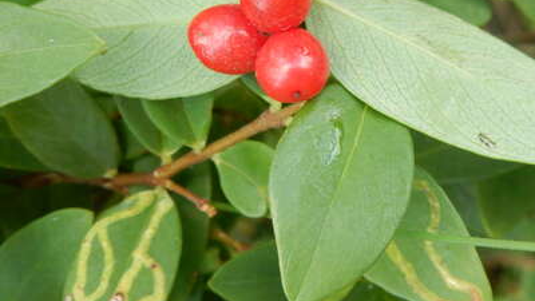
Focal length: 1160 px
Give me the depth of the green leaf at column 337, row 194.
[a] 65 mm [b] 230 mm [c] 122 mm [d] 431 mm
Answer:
c
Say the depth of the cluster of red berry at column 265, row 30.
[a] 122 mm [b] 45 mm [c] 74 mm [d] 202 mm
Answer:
a
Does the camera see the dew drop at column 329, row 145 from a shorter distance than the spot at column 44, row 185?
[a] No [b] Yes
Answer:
b
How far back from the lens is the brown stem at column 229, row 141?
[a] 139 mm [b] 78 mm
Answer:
a
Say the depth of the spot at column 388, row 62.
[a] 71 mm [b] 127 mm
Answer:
b
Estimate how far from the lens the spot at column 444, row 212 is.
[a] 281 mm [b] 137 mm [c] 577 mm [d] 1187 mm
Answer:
b
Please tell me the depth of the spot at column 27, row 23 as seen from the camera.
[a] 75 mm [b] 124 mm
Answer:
b
